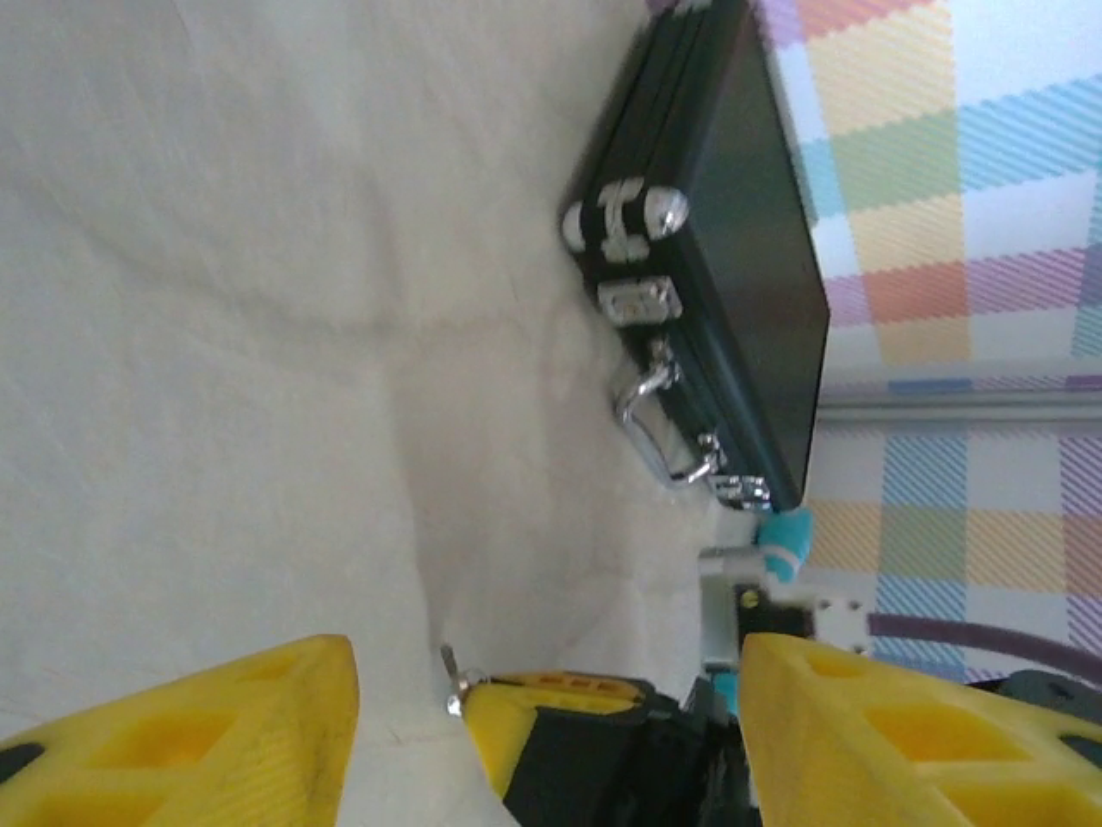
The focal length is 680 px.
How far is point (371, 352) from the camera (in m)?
0.240
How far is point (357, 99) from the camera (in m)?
0.236
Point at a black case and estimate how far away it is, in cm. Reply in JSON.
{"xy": [686, 236], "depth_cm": 31.7}
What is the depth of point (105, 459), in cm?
16.8
